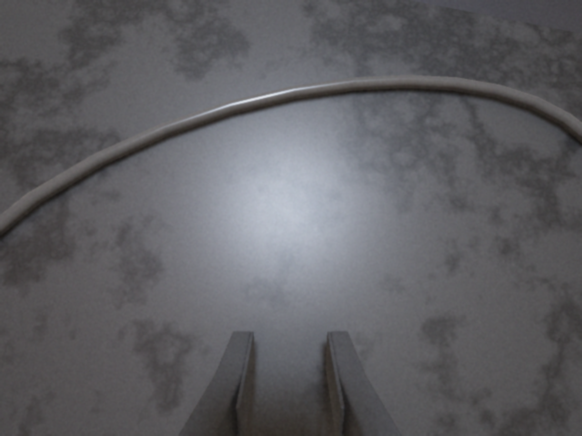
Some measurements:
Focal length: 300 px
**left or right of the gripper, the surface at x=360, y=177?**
Right.

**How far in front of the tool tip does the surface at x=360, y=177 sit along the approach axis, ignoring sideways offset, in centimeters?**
Approximately 5.5 cm.

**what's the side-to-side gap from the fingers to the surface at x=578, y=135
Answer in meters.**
Right by 0.154 m.

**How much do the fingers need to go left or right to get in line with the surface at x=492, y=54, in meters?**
Right by 0.119 m.

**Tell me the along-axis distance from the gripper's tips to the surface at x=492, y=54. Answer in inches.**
Approximately 3.9 in.

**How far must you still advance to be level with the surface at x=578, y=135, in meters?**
Approximately 0.067 m.

